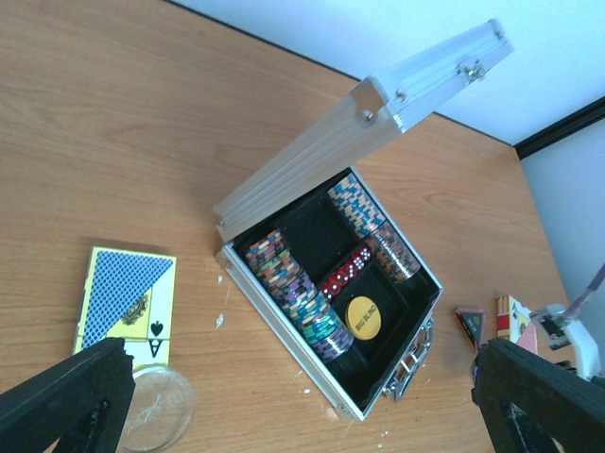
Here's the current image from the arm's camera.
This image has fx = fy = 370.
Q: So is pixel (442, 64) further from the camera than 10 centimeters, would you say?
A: yes
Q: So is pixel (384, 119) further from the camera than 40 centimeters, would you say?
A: no
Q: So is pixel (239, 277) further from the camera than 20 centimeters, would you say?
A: yes
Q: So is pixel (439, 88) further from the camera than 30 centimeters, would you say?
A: no
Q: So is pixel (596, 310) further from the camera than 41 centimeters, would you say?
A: yes
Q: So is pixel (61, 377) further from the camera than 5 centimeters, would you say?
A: yes
